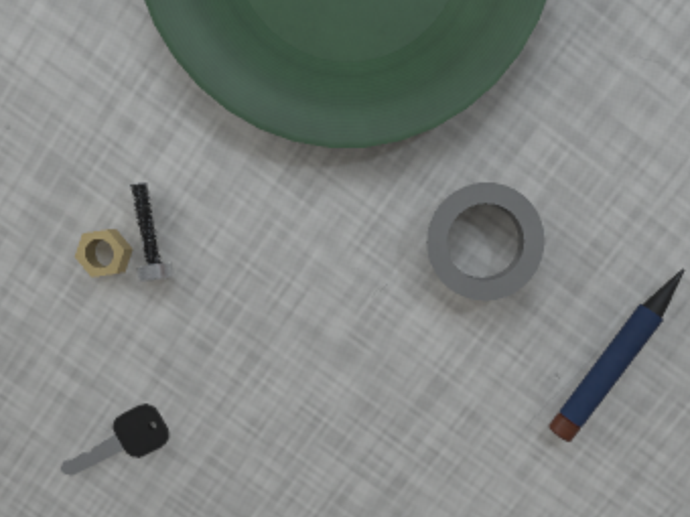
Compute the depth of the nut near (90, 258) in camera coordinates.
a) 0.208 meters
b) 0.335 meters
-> b) 0.335 meters
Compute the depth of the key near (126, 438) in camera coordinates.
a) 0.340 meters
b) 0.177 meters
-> a) 0.340 meters
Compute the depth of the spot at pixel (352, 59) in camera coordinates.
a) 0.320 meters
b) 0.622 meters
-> a) 0.320 meters
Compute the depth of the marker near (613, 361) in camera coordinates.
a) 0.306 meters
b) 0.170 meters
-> a) 0.306 meters
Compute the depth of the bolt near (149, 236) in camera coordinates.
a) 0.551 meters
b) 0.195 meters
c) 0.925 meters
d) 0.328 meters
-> d) 0.328 meters
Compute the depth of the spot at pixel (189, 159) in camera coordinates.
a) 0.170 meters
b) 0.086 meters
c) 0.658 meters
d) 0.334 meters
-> d) 0.334 meters
